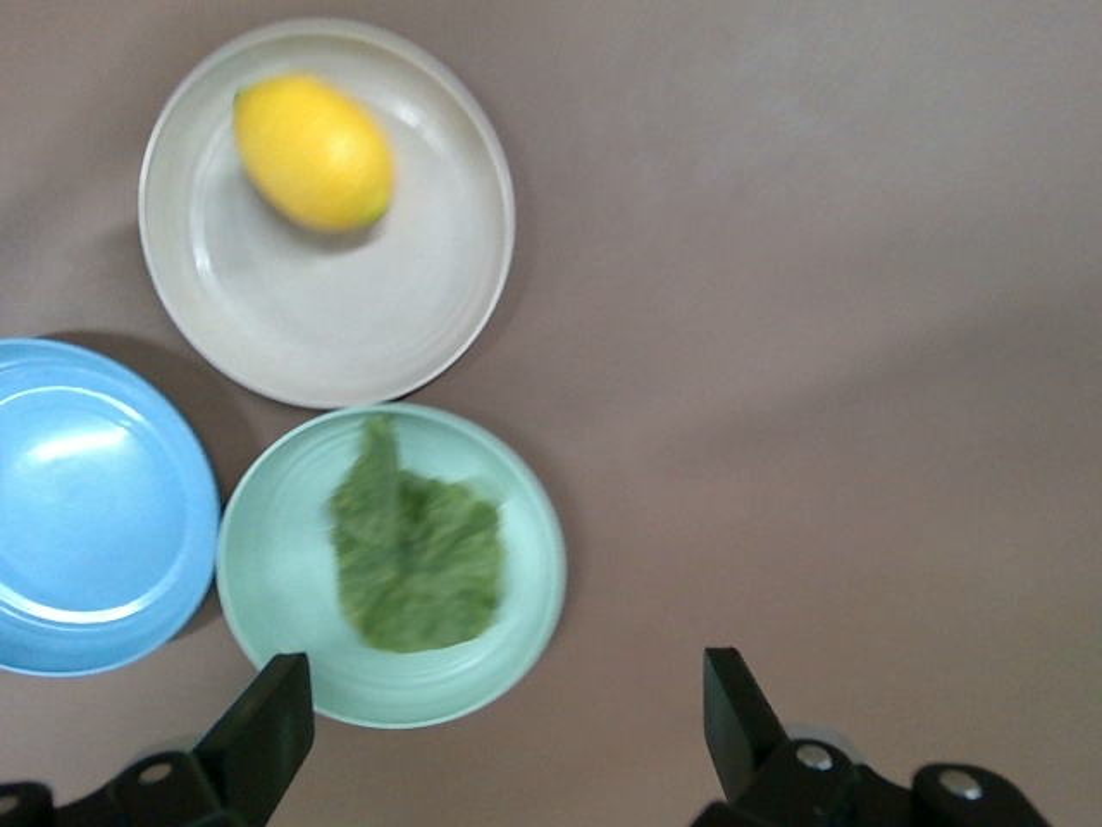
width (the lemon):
2.8 inches
